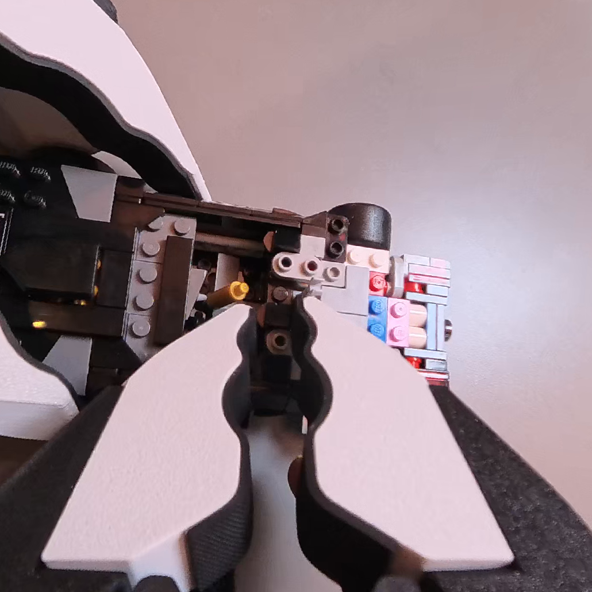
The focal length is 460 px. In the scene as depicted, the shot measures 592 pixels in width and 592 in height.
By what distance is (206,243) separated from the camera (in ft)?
0.49

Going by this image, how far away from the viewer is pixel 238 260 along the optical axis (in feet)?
0.51

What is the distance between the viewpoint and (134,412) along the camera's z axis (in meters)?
0.09

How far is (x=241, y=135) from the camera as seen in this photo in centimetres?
18.2

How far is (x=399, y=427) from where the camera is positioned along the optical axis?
8.4 cm

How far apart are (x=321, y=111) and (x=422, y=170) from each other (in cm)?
4.8

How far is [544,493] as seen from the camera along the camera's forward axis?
0.236ft

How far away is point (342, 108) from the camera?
19.6 cm

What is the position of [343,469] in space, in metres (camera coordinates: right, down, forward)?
(0.008, 0.029, 0.075)

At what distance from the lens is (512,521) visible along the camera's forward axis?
0.07m

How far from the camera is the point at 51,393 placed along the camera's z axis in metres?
0.10

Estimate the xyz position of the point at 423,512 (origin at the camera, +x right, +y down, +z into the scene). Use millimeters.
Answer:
(19, 33, 68)

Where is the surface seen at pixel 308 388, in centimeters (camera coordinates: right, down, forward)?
(0.3, 2.1, 10.3)
